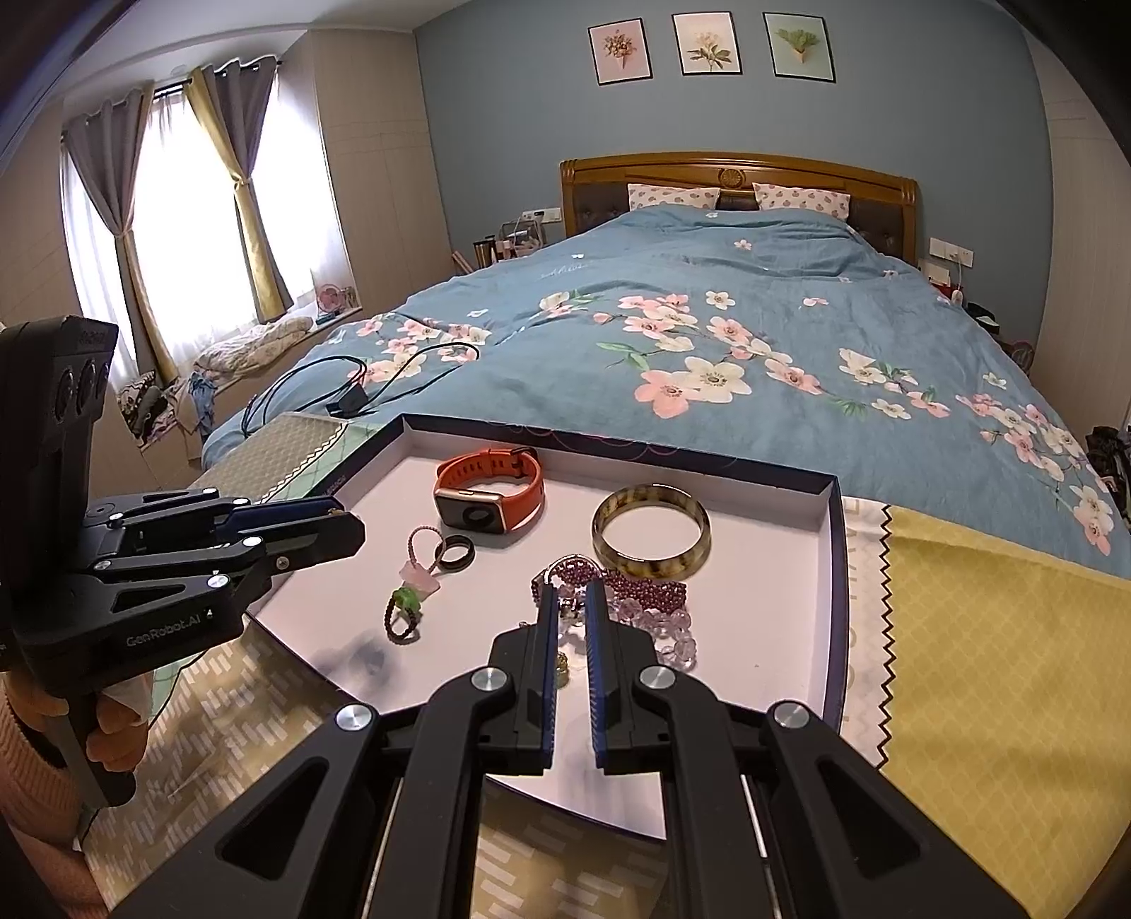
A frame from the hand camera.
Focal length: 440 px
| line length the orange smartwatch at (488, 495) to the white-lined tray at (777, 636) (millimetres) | 160 |
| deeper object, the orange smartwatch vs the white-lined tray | orange smartwatch |
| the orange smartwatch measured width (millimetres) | 63 |
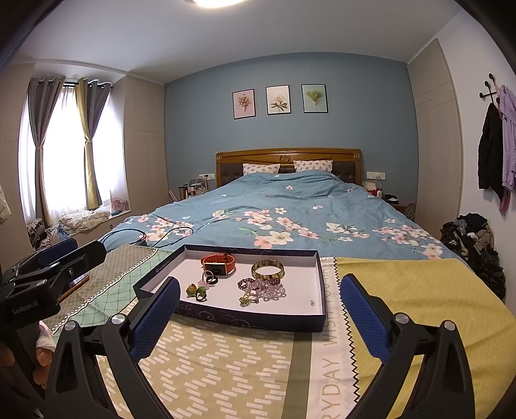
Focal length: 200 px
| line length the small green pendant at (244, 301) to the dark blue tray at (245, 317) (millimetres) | 56 |
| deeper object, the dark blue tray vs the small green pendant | small green pendant |
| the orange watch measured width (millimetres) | 64 |
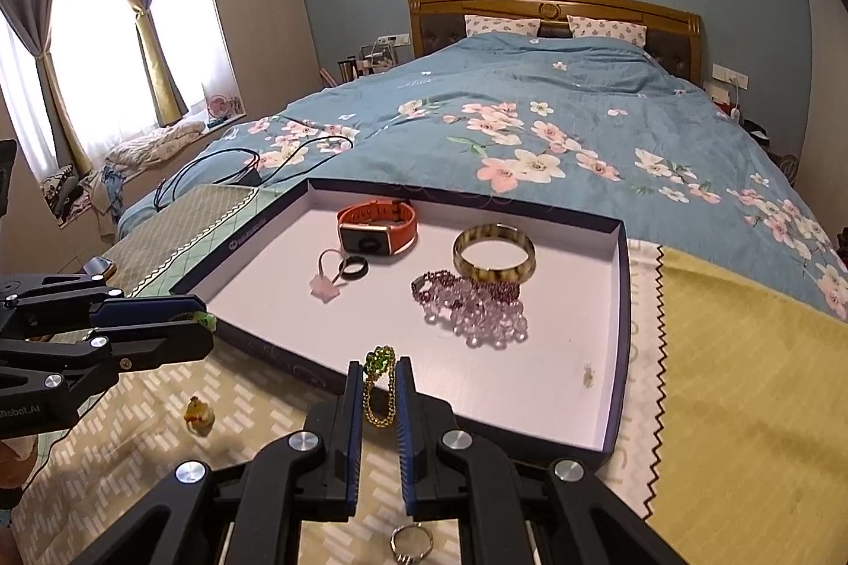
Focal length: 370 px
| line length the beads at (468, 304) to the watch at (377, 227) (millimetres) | 92 |
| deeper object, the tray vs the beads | beads |
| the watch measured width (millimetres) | 62 |
